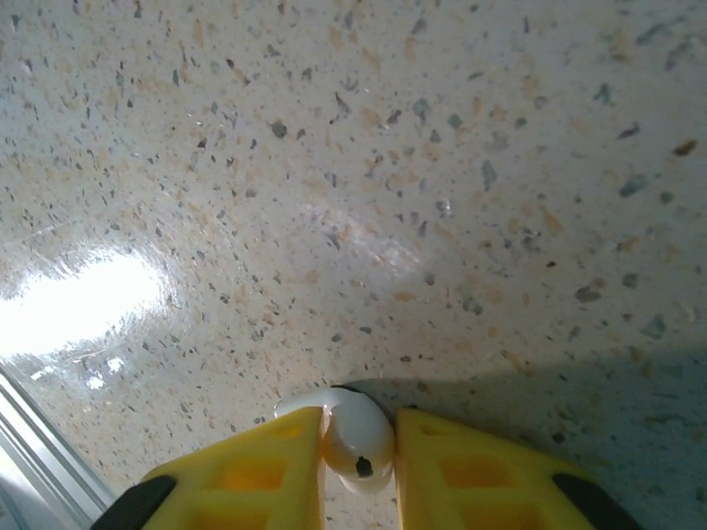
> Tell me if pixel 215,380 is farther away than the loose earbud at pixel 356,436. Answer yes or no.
yes
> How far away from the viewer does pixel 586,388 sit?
approximately 69 millimeters
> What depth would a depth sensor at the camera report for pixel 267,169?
approximately 90 millimeters
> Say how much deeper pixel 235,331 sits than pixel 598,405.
approximately 42 millimeters
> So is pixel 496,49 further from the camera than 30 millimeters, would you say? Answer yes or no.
yes
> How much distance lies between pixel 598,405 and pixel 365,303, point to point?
approximately 44 millimeters
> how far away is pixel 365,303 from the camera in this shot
approximately 87 millimeters
